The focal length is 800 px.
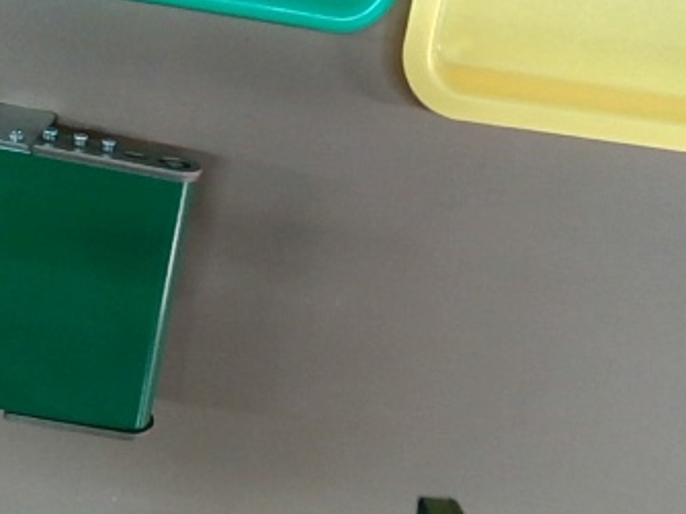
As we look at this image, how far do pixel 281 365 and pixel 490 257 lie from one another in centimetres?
14.6

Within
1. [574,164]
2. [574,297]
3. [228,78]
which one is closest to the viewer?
[228,78]

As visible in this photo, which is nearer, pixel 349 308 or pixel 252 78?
pixel 252 78

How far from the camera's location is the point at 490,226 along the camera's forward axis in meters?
0.48

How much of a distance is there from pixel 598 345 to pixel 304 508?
225mm

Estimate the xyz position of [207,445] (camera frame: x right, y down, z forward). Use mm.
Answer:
(-91, 126, 528)

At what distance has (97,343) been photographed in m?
0.41

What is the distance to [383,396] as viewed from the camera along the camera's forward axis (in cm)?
52.6

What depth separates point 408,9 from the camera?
425mm

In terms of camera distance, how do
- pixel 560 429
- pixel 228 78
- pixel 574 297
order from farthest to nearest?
pixel 560 429 → pixel 574 297 → pixel 228 78

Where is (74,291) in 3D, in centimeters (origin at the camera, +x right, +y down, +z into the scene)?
(-13.9, 1.8, 39.8)

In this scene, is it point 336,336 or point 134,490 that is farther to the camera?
point 134,490

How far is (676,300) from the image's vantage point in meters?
0.52

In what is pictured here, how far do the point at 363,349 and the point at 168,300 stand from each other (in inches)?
5.76

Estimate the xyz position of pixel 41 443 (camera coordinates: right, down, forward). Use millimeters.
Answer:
(-201, 125, 513)

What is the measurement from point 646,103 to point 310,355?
243 millimetres

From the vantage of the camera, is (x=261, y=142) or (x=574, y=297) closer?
(x=261, y=142)

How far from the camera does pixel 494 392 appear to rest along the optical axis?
0.53 m

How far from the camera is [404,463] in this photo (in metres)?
0.55

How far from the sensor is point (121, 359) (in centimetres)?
41.8

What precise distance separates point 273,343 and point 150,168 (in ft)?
0.54

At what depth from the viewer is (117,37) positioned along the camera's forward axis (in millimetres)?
413

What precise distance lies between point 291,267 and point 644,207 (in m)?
0.21
